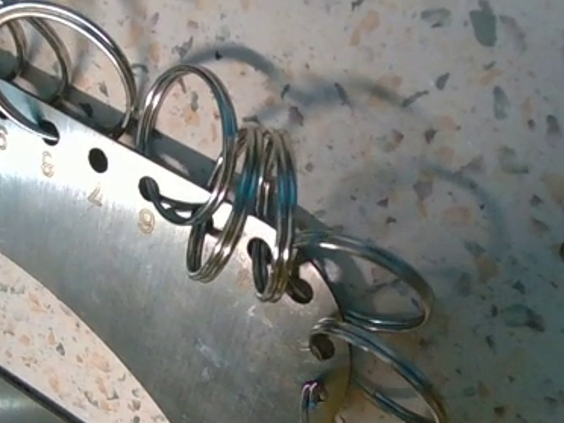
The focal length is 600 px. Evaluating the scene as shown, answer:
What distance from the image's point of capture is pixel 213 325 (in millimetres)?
99

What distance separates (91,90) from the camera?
99 millimetres

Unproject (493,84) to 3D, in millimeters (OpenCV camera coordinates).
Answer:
(26, -16, 71)

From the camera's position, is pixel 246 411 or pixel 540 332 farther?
pixel 246 411

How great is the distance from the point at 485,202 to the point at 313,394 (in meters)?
0.041

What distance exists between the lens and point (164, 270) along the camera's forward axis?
3.94 inches

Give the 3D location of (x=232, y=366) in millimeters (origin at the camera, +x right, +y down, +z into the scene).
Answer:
(-8, 26, 100)

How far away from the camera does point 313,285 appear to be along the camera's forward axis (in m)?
0.088

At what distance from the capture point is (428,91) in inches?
2.96

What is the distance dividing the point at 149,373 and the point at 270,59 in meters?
0.061

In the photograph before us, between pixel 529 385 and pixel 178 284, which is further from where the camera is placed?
pixel 178 284

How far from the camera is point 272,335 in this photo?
93mm

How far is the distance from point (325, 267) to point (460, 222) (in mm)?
21

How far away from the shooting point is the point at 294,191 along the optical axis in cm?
8.3

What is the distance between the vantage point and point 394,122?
7.8 cm

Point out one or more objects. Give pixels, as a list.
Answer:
- keyring [131, 93]

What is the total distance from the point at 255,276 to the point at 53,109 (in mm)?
42
